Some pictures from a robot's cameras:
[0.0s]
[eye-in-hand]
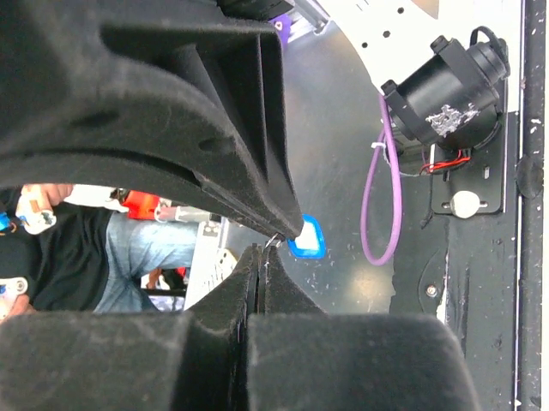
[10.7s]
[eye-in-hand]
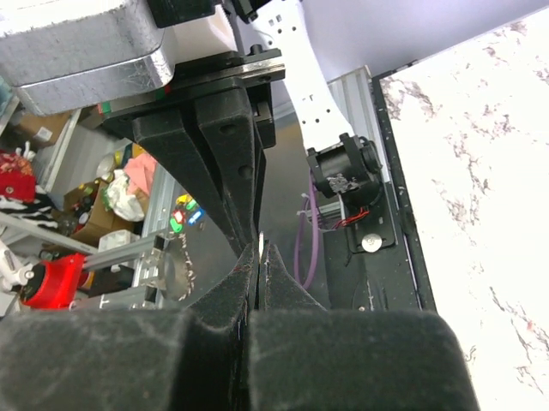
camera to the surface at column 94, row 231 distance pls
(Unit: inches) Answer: Approx. 74.8in.
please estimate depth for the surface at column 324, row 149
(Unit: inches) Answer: Approx. 17.4in.
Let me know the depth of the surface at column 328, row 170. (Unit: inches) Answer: Approx. 17.5in.
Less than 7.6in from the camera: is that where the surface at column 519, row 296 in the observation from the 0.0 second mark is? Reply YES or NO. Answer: NO.
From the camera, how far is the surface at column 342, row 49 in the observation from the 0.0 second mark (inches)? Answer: Approx. 21.9in.
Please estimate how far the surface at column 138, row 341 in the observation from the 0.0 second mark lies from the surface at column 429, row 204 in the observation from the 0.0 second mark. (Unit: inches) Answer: Approx. 16.1in.
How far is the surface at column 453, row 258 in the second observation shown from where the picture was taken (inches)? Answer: Approx. 17.6in.
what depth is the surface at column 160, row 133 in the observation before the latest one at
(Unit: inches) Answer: Approx. 2.4in.
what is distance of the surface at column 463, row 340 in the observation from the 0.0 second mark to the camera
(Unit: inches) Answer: Approx. 13.3in.
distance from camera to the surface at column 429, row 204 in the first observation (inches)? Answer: Approx. 15.5in.
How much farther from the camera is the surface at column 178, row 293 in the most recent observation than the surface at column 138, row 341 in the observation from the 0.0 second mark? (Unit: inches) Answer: 25.3in.
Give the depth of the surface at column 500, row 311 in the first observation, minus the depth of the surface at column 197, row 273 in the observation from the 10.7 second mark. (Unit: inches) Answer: -13.8in.
